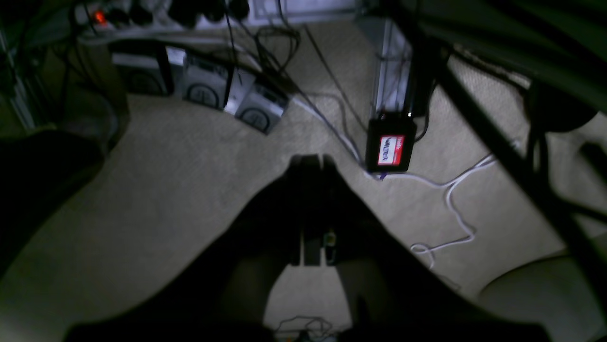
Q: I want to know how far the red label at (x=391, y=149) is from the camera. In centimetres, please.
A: about 58 cm
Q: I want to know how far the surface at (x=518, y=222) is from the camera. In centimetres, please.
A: about 86 cm
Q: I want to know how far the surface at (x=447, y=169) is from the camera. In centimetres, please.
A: about 75 cm
